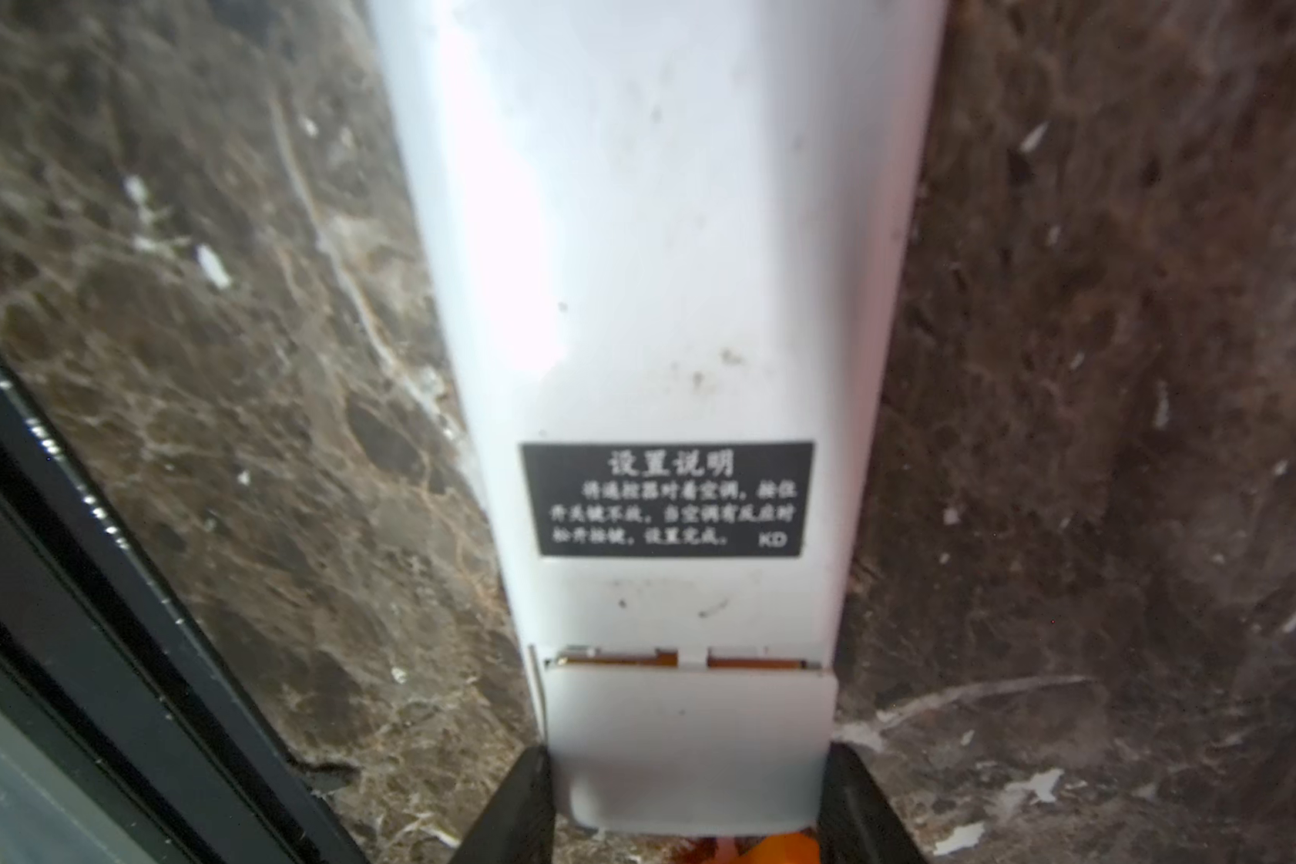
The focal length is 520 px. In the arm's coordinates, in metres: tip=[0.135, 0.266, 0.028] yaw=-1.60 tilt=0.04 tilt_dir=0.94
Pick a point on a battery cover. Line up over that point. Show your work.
Battery cover: at (688, 722)
Where the gripper would land: (674, 778)
Offset right in the picture ≈ 0.003 m
Offset up in the picture ≈ 0.016 m
Picture right, in the arm's axes = (cos(yaw), sin(yaw)) = (cos(-1.60), sin(-1.60)) = (-0.029, -1.000)
Picture up, in the arm's axes = (-sin(yaw), cos(yaw)) = (1.000, -0.029)
Move = offset right · picture right + offset up · picture up = 0.003 · (-0.029, -1.000) + 0.016 · (1.000, -0.029) = (0.016, -0.003) m
New position = tip + move = (0.135, 0.266) + (0.016, -0.003) = (0.151, 0.263) m
Length of the move = √(0.016² + (-0.003)²) = 0.016 m
Lined up before the move (within 0.02 m)? 0.016 < 0.02, so yes
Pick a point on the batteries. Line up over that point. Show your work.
Batteries: at (615, 660)
Where the gripper would land: (674, 778)
Offset right in the picture ≈ -0.010 m
Offset up in the picture ≈ 0.026 m
Picture right, in the arm's axes = (cos(yaw), sin(yaw)) = (cos(-1.60), sin(-1.60)) = (-0.029, -1.000)
Picture up, in the arm's axes = (-sin(yaw), cos(yaw)) = (1.000, -0.029)
Move = offset right · picture right + offset up · picture up = -0.010 · (-0.029, -1.000) + 0.026 · (1.000, -0.029) = (0.026, 0.009) m
New position = tip + move = (0.135, 0.266) + (0.026, 0.009) = (0.161, 0.275) m
Length of the move = √(0.026² + 0.009²) = 0.028 m
Lined up before the move (within 0.02 m)? 0.028 ≥ 0.02, so no
